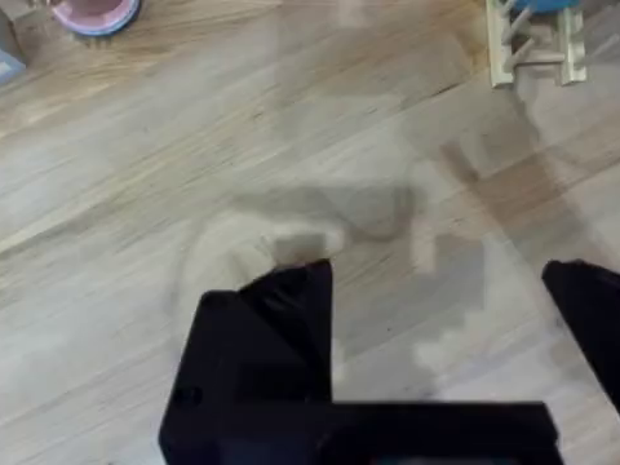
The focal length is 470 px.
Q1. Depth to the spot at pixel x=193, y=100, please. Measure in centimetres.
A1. ~43.6 cm.

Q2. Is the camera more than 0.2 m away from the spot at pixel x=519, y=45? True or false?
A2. True.

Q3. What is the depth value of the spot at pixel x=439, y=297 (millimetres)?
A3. ~428 mm.

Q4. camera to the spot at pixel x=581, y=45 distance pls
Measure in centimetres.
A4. ~41.8 cm.

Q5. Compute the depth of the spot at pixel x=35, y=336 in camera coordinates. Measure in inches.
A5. ~16.9 in.

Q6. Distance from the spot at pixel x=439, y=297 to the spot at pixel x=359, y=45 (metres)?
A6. ~0.245 m.

